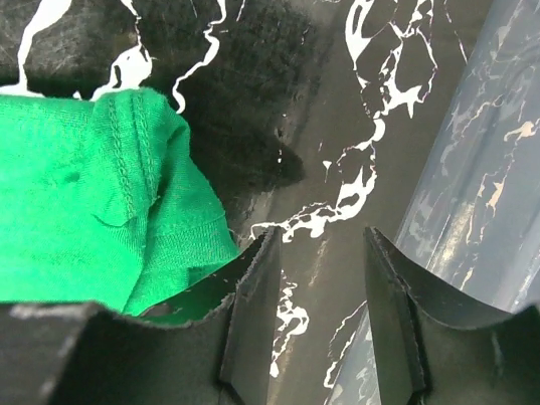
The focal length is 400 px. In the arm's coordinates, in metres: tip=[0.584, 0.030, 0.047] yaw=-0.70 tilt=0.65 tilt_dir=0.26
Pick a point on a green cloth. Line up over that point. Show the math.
Green cloth: pixel (113, 221)
Spot straight below the gripper: (293, 204)
Error right in the picture ≈ -0.068 m
Error up in the picture ≈ 0.017 m, ignoring height (the point only appears below the landing spot because of the viewpoint)
Picture right, in the arm's axes = (cos(yaw), sin(yaw)) = (cos(-0.70), sin(-0.70)) = (0.765, -0.644)
Picture up, in the arm's axes = (-sin(yaw), cos(yaw)) = (0.644, 0.765)
Move = error right × picture right + error up × picture up = -0.068 × (0.765, -0.644) + 0.017 × (0.644, 0.765) = (-0.041, 0.057) m
Goal = tip + move = (0.584, 0.030) + (-0.041, 0.057) = (0.543, 0.087) m
Distance to move = √((-0.041)² + 0.057²) = 0.070 m
Already lined up (within 0.02 m)? 0.070 ≥ 0.02, so no
